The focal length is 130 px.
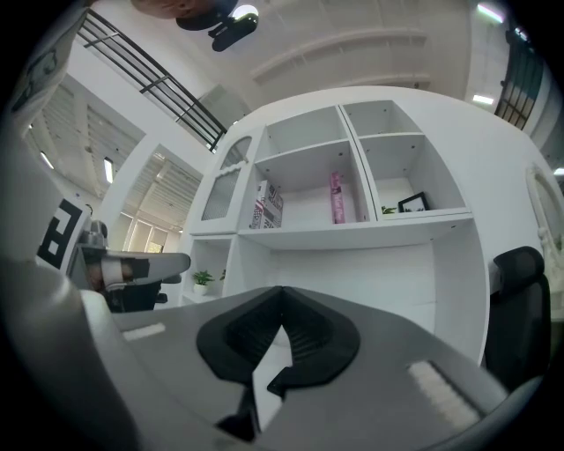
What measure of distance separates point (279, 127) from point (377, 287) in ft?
2.893

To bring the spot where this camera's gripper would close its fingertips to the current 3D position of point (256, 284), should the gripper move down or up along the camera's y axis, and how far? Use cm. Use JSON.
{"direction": "down", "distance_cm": 17.9}

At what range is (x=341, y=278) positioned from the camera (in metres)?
0.467

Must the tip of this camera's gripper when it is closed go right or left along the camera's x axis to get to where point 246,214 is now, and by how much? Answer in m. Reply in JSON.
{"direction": "left", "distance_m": 0.128}

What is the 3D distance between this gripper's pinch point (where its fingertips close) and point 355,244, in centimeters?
40.4

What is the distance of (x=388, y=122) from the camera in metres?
0.482

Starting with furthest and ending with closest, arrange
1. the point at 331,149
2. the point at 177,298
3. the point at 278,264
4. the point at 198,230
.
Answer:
1. the point at 177,298
2. the point at 278,264
3. the point at 198,230
4. the point at 331,149

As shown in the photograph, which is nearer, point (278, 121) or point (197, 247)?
point (197, 247)

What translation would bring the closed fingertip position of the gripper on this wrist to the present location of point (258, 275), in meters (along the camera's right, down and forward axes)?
(-0.091, 0.150, 0.395)

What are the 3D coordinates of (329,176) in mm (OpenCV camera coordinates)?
(204, -213, 561)

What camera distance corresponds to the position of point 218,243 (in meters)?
0.525

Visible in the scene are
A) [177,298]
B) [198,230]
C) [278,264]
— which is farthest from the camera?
[177,298]

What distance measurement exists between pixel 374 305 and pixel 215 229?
645mm

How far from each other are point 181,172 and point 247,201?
229.0 cm

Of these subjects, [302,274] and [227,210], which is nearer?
[227,210]

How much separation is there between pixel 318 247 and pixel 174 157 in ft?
6.758

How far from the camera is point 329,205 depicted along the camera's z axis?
0.585 metres

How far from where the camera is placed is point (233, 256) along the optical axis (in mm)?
394

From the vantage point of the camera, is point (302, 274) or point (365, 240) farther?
point (302, 274)

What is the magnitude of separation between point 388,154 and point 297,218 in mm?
471

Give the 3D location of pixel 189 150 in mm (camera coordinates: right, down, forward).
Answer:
(-1323, -1035, 1492)

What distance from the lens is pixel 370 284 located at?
41.4cm

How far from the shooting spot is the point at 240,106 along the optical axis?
8.645ft

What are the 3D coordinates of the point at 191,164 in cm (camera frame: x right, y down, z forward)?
(-127.7, -83.1, 154.5)

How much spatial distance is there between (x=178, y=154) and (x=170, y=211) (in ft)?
9.757

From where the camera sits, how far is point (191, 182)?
7.101 ft

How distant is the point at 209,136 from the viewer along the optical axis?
1.981 meters
